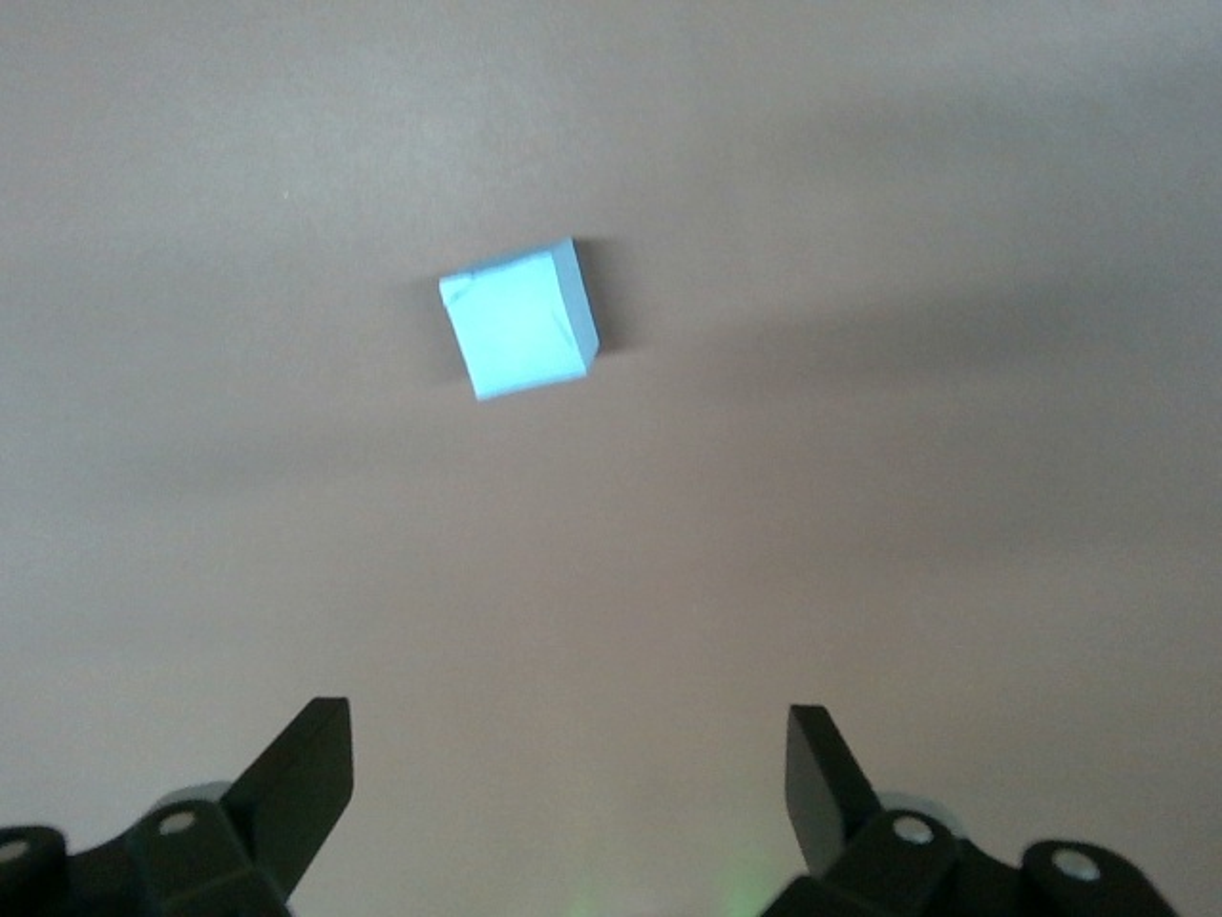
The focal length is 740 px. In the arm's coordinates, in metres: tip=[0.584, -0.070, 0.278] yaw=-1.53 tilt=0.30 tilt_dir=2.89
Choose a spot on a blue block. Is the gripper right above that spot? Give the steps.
Blue block: at (520, 310)
Where the gripper would land: (642, 388)
Offset right in the picture ≈ -0.056 m
Offset up in the picture ≈ 0.057 m
Picture right, in the arm's axes = (cos(yaw), sin(yaw)) = (cos(-1.53), sin(-1.53)) = (0.041, -0.999)
Picture up, in the arm's axes = (-sin(yaw), cos(yaw)) = (0.999, 0.041)
Move = offset right · picture right + offset up · picture up = -0.056 · (0.041, -0.999) + 0.057 · (0.999, 0.041) = (0.055, 0.058) m
New position = tip + move = (0.584, -0.070) + (0.055, 0.058) = (0.639, -0.012) m
Length of the move = √(0.055² + 0.058²) = 0.080 m
Lined up (within 0.02 m)? 0.080 ≥ 0.02, so no
